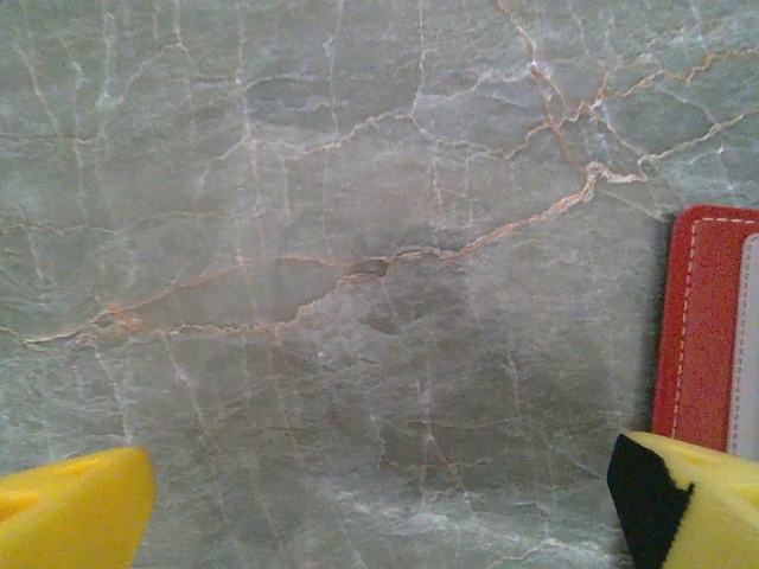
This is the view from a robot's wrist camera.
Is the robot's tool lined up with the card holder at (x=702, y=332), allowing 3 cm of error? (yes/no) No
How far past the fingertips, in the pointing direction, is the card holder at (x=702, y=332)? About 2.3 cm
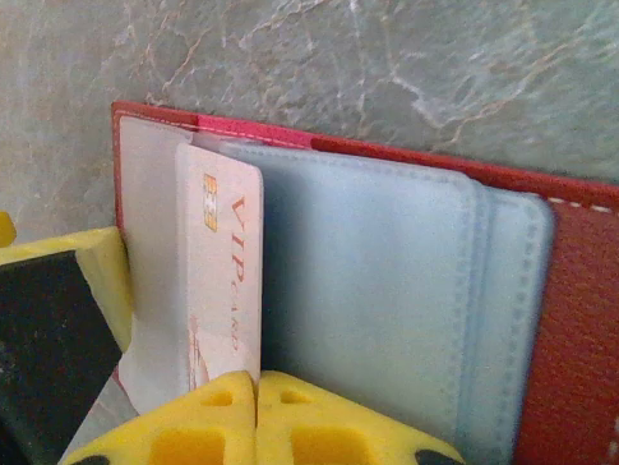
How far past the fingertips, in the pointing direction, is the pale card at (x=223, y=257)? About 2.0 cm
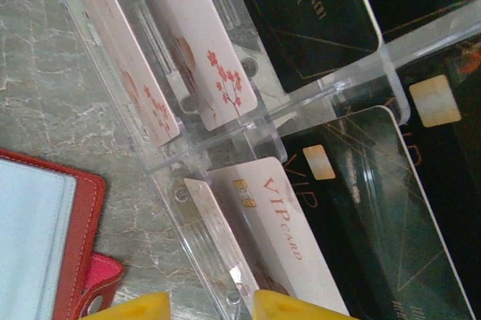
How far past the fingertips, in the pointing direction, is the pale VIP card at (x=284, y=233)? About 2.6 cm
